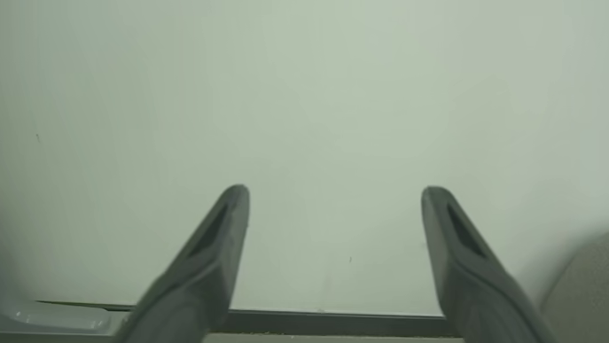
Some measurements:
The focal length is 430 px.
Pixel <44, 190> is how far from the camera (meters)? Looks like 0.579 meters.
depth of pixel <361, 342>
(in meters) Depth: 0.750 meters.
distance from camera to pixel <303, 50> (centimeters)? 52.6 centimeters or so.
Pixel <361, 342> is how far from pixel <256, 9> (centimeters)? Roughly 57.5 centimeters.
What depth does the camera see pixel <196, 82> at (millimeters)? Estimated at 533 millimeters.
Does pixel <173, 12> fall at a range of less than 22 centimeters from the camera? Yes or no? No
